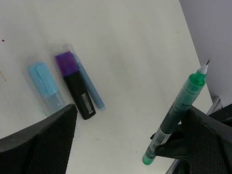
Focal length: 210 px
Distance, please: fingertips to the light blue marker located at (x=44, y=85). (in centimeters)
16.6 cm
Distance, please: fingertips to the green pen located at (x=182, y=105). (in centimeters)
4.2 cm
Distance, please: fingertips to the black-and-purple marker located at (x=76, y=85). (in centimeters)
18.0 cm
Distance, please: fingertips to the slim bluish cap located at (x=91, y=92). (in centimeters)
20.0 cm
